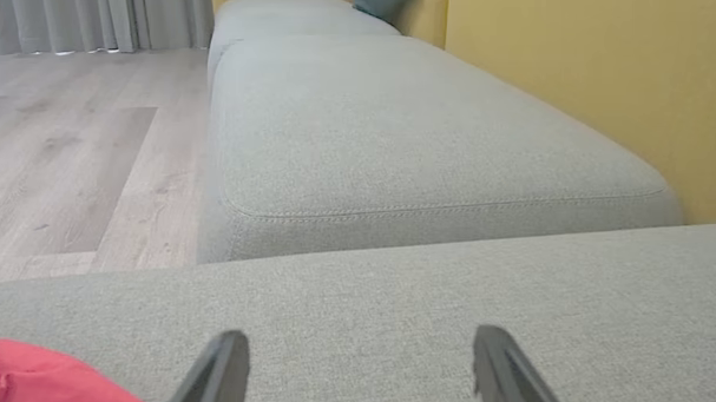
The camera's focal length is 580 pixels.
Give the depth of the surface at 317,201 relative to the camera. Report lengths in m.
approximately 0.612 meters
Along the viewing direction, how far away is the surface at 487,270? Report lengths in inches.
approximately 15.8 inches
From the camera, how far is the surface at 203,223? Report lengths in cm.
approximately 66.7 centimeters
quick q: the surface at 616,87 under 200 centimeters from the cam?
yes
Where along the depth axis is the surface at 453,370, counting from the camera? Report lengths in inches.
approximately 11.4 inches
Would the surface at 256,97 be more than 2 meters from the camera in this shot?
no
